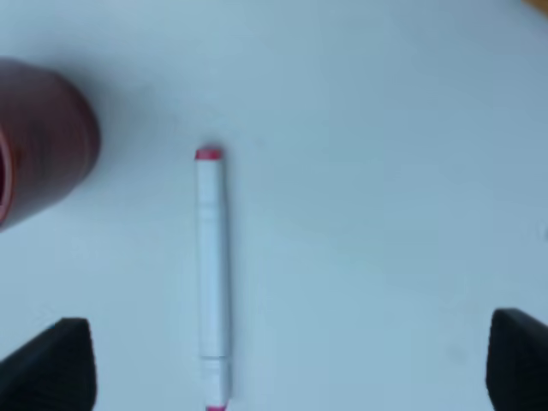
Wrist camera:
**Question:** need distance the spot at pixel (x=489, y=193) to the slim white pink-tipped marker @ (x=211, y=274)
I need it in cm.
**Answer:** Roughly 15.3 centimetres

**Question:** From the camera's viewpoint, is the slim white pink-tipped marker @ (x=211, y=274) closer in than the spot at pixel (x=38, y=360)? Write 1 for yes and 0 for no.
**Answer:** 0

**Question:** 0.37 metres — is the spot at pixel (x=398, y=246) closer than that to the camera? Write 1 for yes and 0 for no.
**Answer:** 1

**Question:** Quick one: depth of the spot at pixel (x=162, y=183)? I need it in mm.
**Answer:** Roughly 280 millimetres

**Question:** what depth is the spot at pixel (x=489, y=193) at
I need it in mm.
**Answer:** Roughly 270 millimetres

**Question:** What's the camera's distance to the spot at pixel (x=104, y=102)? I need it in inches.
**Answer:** Roughly 10.7 inches

